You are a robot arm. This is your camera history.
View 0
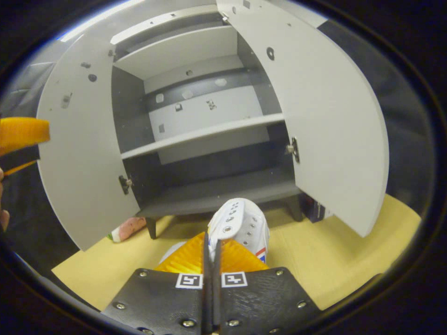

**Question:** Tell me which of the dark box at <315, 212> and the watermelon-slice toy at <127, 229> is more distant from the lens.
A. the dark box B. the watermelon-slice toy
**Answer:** B

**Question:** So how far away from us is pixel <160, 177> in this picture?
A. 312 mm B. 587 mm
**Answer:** B

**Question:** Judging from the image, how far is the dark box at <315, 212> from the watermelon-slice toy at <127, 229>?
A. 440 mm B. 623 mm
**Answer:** B

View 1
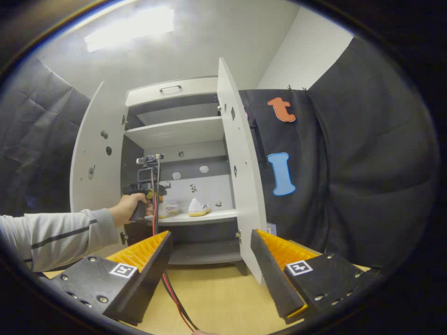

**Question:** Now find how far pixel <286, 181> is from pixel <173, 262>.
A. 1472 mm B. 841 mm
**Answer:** B

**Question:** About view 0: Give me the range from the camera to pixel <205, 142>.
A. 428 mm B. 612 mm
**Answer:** B

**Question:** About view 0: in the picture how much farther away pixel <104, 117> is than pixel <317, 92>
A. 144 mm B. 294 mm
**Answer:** A

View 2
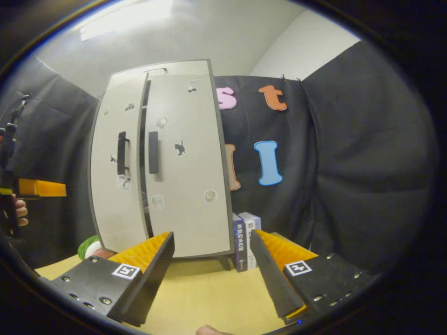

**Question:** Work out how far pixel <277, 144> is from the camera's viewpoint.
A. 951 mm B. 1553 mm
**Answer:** A

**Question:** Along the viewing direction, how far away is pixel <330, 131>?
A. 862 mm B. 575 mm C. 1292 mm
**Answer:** A

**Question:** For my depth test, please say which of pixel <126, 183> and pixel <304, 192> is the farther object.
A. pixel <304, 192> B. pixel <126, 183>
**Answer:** A

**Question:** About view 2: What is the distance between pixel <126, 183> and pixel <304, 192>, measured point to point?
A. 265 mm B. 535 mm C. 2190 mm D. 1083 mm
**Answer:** D

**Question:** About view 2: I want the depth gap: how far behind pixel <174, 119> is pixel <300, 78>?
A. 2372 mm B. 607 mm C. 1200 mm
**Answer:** B

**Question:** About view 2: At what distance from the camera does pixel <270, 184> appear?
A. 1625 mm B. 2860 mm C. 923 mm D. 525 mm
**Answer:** C

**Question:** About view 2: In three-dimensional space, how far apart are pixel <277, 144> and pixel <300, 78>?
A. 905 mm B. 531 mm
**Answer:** A

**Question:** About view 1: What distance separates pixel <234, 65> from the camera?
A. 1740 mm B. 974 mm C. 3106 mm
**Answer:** A

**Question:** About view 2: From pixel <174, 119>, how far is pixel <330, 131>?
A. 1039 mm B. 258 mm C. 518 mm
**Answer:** A

